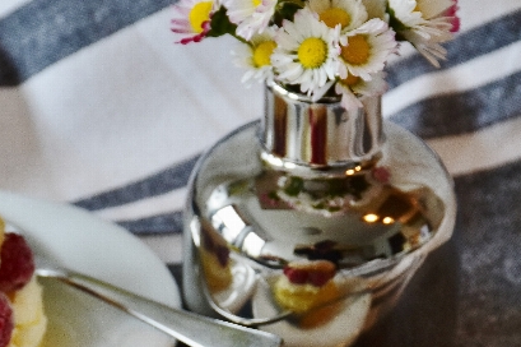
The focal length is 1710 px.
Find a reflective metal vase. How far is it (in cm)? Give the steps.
Location: (311, 222)
Edges: (186, 299), (428, 148)
Size in the image = √((428 − 186)² + (299 − 148)²) = 285 px
Real size ≈ 8.0 cm
Distance = focal length × real size / size in the image = 1710 × 8.0 / 285 = 48.0 cm
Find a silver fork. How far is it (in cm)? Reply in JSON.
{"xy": [176, 320], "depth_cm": 49.4}
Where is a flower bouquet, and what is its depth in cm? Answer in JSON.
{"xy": [317, 0], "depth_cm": 44.8}
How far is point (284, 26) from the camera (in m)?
0.45
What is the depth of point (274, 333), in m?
0.49
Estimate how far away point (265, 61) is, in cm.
46.5
